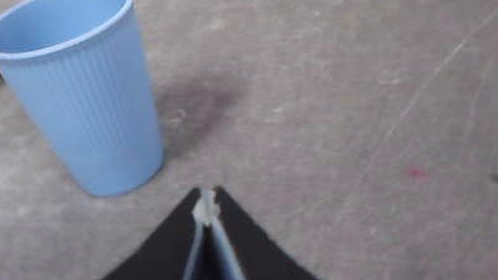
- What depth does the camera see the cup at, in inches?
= 10.4
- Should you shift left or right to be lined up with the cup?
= left
